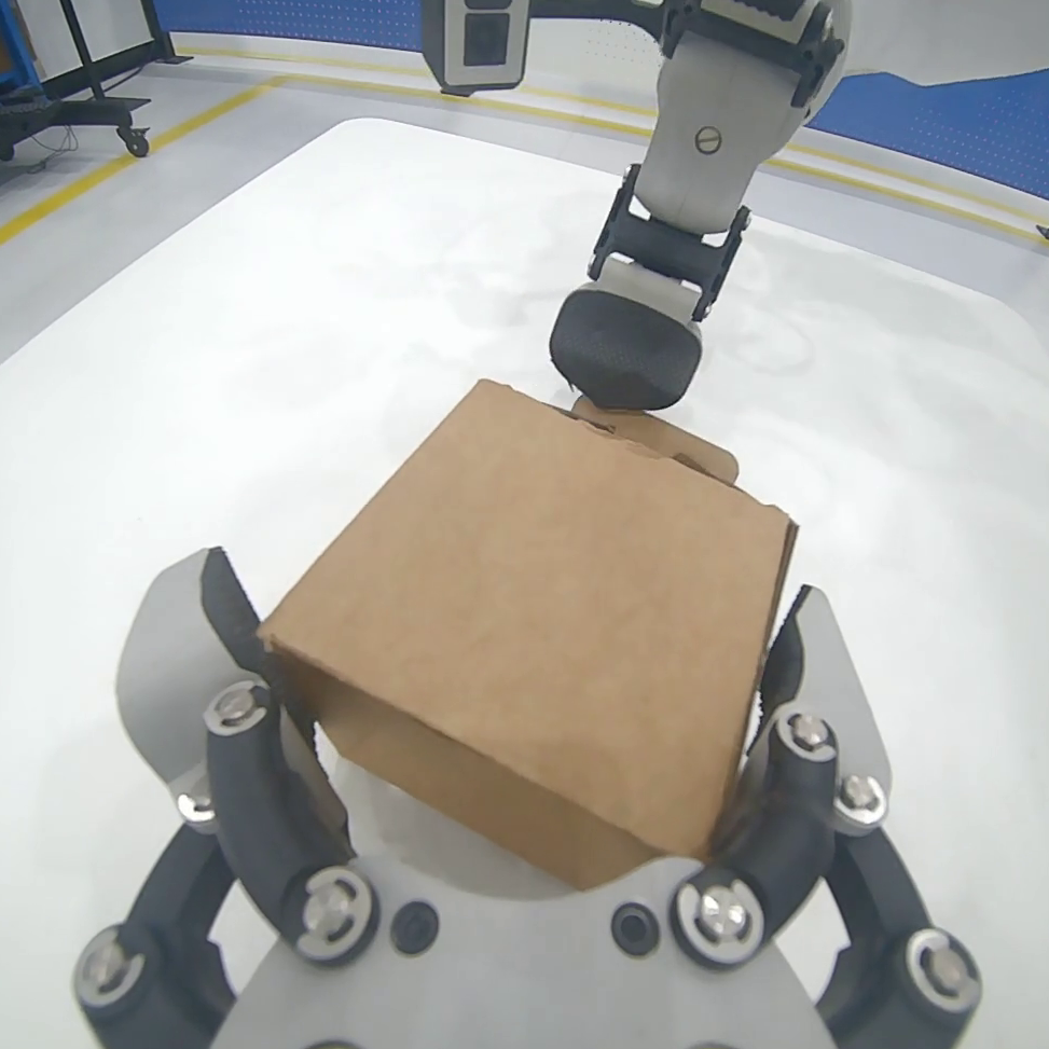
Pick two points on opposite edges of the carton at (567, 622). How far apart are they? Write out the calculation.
True size ≈ 8.0 cm
Opposite edges: (365, 506), (746, 726)
Apparent size = √((746 - 365)² + (726 - 506)²) = 440 px
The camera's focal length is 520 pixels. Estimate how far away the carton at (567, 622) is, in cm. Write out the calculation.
Distance from the camera = focal length · true size / apparent size = 520 · 8.0 / 440 = 9.5 cm
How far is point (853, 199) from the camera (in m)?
2.15
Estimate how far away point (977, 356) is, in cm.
34.6
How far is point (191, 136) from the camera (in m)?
1.85
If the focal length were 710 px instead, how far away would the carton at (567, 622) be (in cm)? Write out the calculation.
Distance from the camera = focal length · true size / apparent size = 710 · 8.0 / 440 = 12.9 cm
